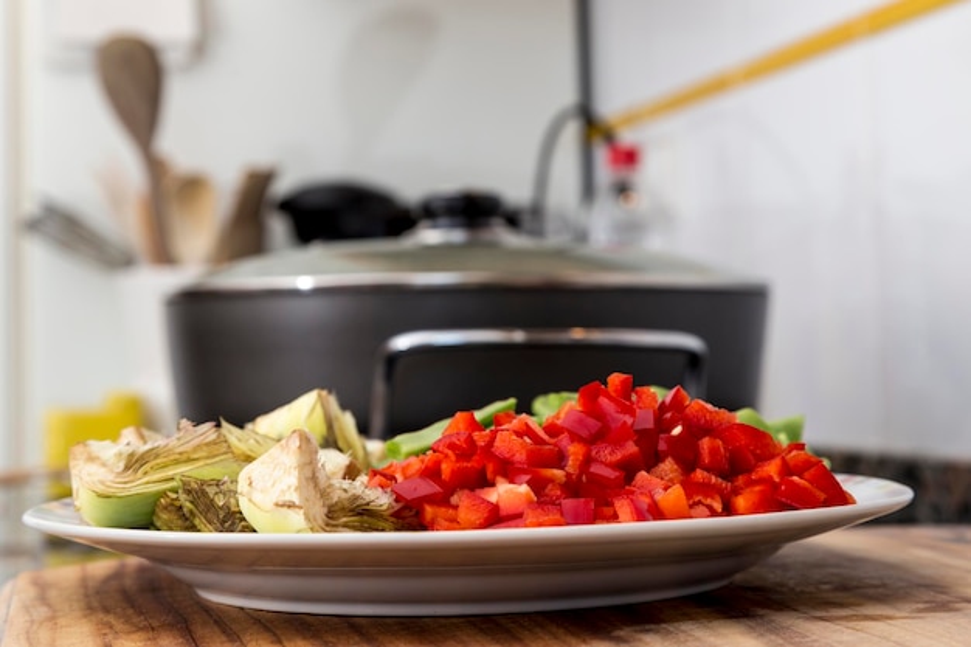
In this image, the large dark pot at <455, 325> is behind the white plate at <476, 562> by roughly 15 inches.
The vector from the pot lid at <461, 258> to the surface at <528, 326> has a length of 2 inches.
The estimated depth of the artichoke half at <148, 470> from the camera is 26 inches.
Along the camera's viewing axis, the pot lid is 41 inches out.
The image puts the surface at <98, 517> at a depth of 26 inches.
